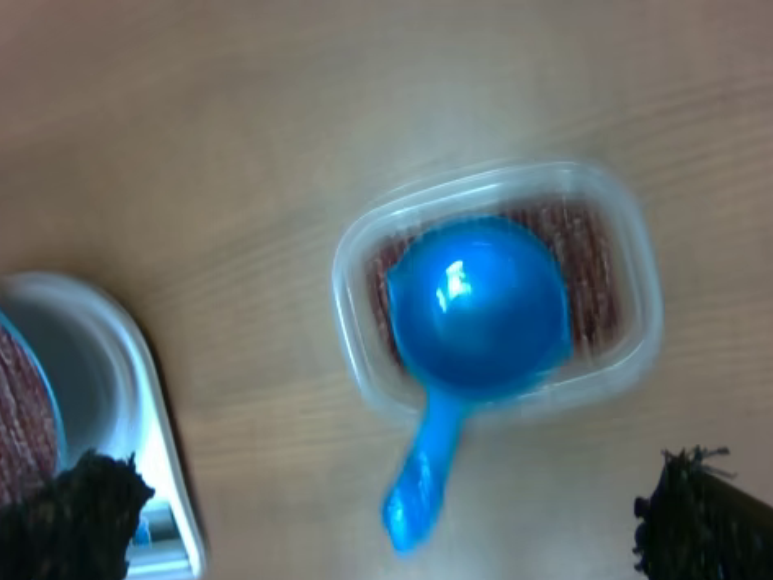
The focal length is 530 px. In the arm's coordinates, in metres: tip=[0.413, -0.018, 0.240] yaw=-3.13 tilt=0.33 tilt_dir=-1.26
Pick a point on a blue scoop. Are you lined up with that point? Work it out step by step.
Blue scoop: pixel (478, 291)
Going straight down, the gripper lands at: (438, 317)
Error right in the picture ≈ 0.021 m
Error up in the picture ≈ 0.014 m
Picture right, in the arm's axes = (cos(yaw), sin(yaw)) = (cos(-3.13), sin(-3.13)) = (-1.000, -0.012)
Picture up, in the arm's axes = (-sin(yaw), cos(yaw)) = (0.012, -1.000)
Move = error right · picture right + error up · picture up = 0.021 · (-1.000, -0.012) + 0.014 · (0.012, -1.000) = (-0.021, -0.014) m
Target = tip + move = (0.413, -0.018) + (-0.021, -0.014) = (0.392, -0.032) m
Length of the move = √((-0.021)² + (-0.014)²) = 0.025 m
Lined up (within 0.02 m)? 0.025 ≥ 0.02, so no
